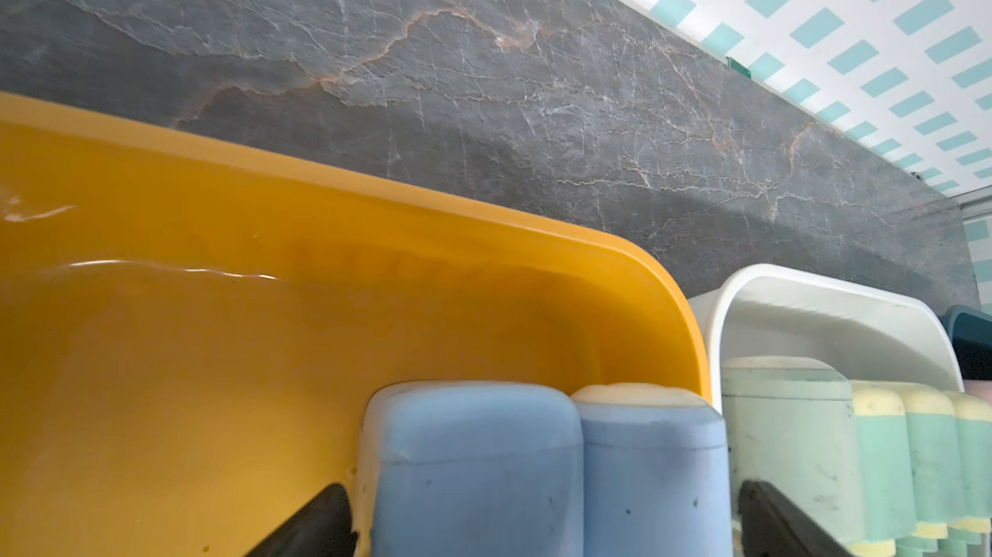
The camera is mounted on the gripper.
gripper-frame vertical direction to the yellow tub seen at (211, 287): up
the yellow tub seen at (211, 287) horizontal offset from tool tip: 115 millimetres to the left
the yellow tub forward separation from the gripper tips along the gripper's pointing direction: 59 millimetres
